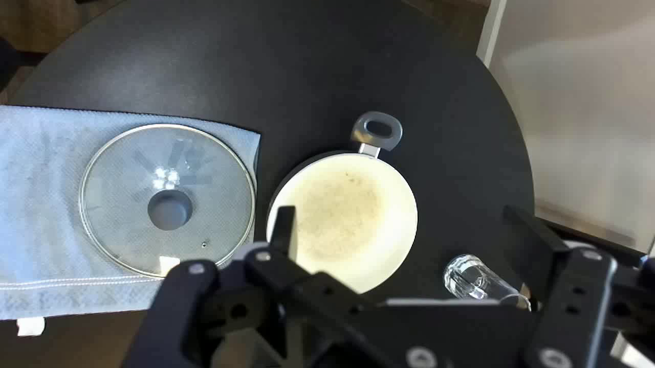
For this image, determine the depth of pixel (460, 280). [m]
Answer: 0.824
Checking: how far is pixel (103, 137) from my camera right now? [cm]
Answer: 56.9
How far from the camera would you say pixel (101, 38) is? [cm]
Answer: 54.9
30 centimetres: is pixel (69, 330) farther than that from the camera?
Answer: yes
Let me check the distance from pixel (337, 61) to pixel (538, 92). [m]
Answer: 0.925
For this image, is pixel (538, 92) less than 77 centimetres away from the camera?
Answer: no
